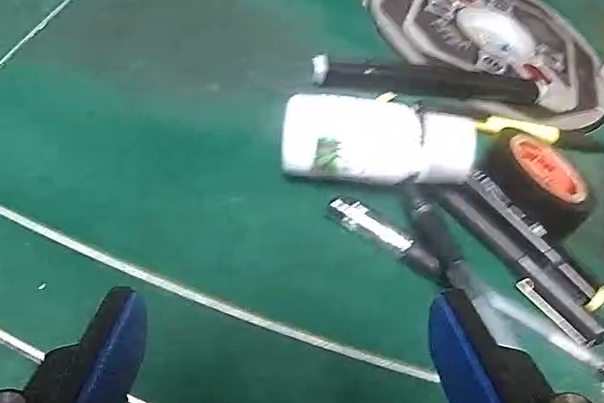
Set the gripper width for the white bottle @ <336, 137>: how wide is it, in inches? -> 1.3 inches
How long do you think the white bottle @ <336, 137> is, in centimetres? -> 8.0 centimetres
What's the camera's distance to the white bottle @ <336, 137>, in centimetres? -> 21.6 centimetres
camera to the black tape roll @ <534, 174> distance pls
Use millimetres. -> 228 millimetres
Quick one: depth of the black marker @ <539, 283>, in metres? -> 0.214 metres
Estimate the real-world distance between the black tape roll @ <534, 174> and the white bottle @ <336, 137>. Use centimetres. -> 9.3 centimetres
